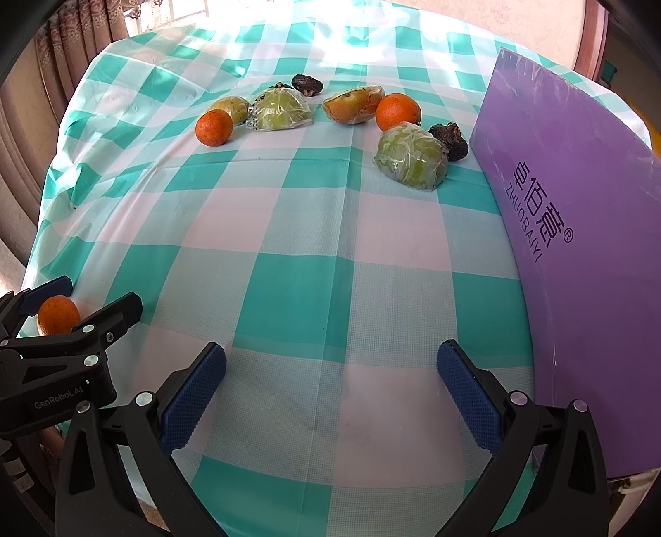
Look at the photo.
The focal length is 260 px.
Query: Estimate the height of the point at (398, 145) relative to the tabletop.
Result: roughly 1.0 in
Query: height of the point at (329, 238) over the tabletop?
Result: roughly 0.0 in
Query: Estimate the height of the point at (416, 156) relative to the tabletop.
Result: roughly 0.9 in
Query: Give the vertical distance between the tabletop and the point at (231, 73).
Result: roughly 0.8 in
